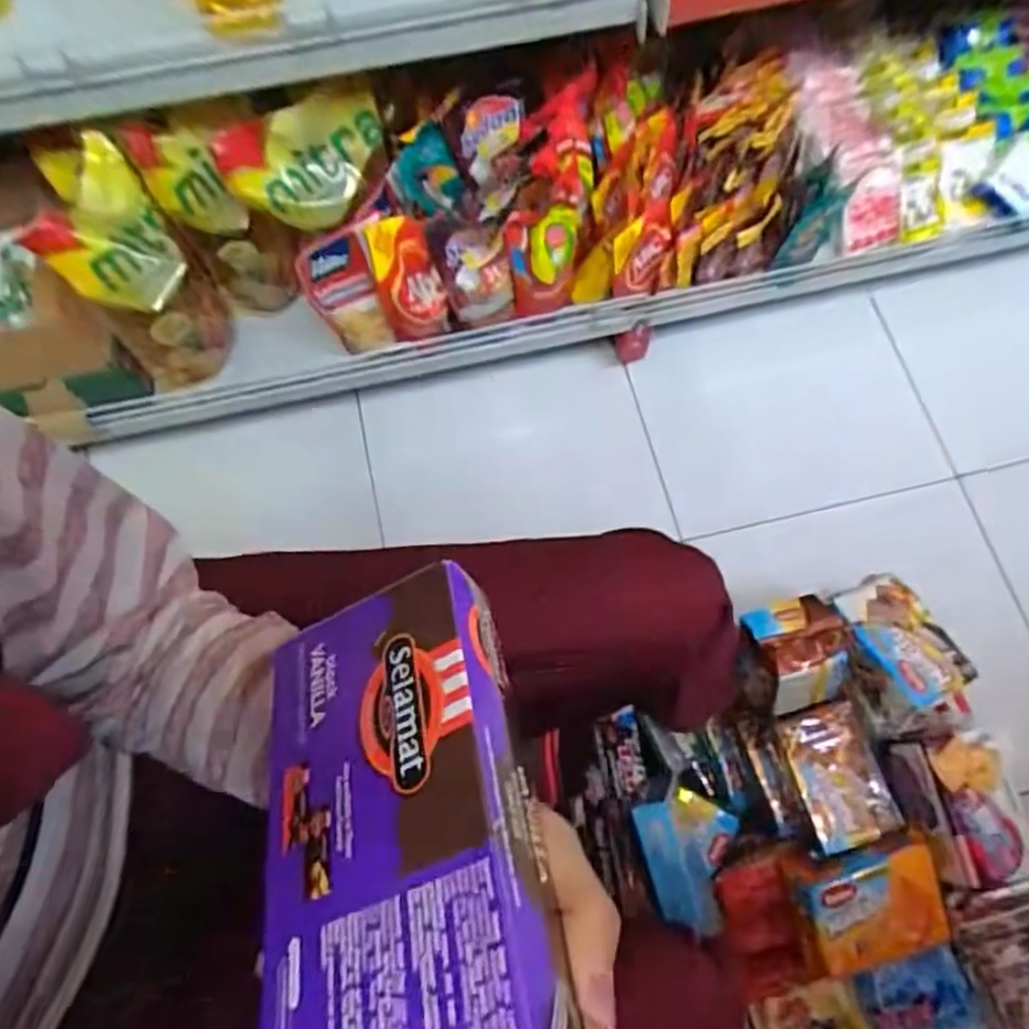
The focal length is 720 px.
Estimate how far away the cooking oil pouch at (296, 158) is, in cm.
77.2
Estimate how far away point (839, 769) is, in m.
0.639
